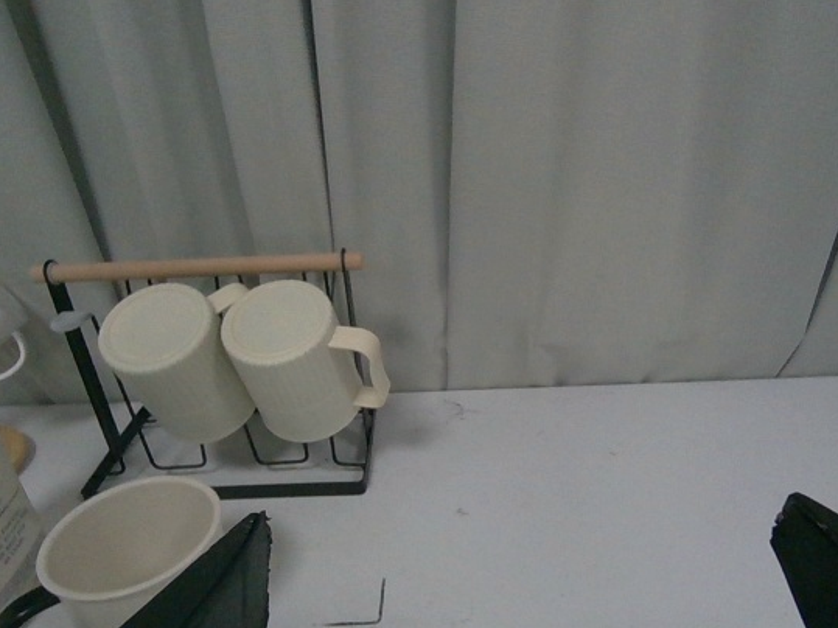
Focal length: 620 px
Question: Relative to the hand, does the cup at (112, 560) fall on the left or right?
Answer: left

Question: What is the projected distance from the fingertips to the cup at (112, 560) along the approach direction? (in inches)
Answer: 8

